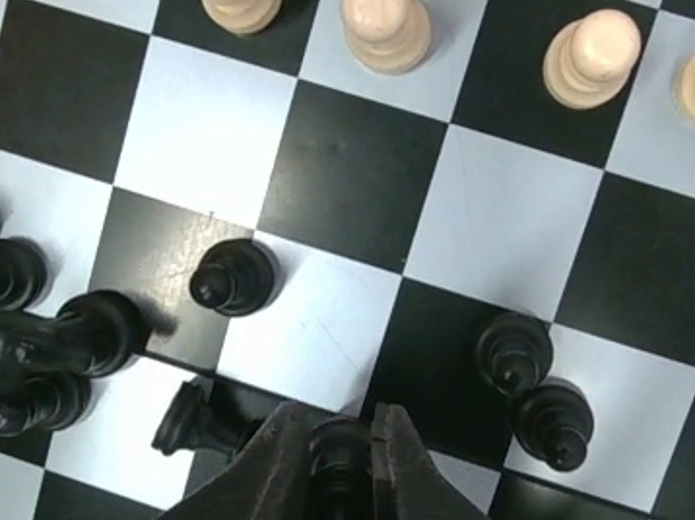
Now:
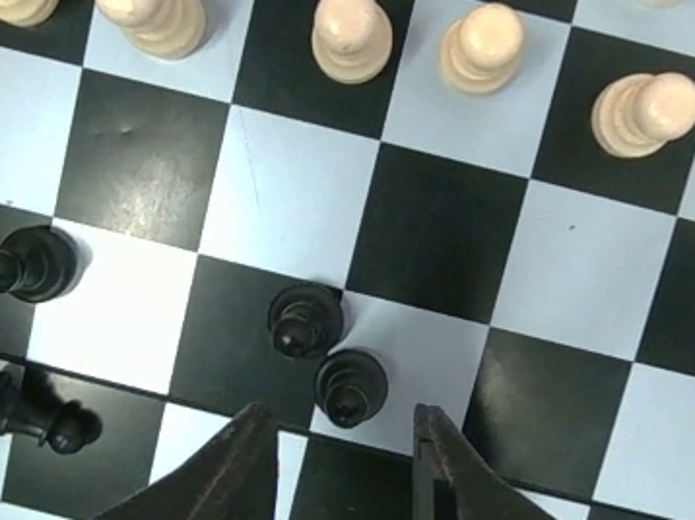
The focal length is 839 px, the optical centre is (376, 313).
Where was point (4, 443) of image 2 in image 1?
[188, 457]
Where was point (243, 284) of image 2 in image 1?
[447, 310]
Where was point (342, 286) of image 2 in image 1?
[551, 319]
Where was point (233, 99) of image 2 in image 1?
[453, 119]
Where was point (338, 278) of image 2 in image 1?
[548, 310]
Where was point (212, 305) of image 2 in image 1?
[412, 330]
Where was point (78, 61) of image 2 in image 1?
[294, 71]
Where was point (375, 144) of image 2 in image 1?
[598, 173]
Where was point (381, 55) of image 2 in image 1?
[620, 81]
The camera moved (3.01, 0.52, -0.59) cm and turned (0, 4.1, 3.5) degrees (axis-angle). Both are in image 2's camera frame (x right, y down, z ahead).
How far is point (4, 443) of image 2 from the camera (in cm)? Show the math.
Same point in image 1: (188, 457)
Lens distortion: small
Corrected for the turn = (188, 457) rotated by (0, -4.1, -3.5) degrees = (133, 473)
Shift in x = 133 − 4 = 129 px
Pixels from centre = 133 − 376 = -243 px
Depth = (focal length × move right − pixels from centre × move ahead) / shift = (839 × 3.01 − (-243) × (-0.59)) / 129 = (2525.39 − 143.37) / 129 = 2382.02 / 129 = 18.5 cm
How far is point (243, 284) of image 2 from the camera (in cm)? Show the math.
Same point in image 1: (447, 310)
Lens distortion: small
Corrected for the turn = (447, 310) rotated by (0, -4.1, -3.5) degrees = (387, 308)
Shift in x = 387 − 243 = 144 px
Pixels from centre = 387 − 376 = 11 px
Depth = (focal length × move right − pixels from centre × move ahead) / shift = (839 × 3.01 − 11 × (-0.59)) / 144 = (2525.39 − (-6.49)) / 144 = 2531.88 / 144 = 17.6 cm
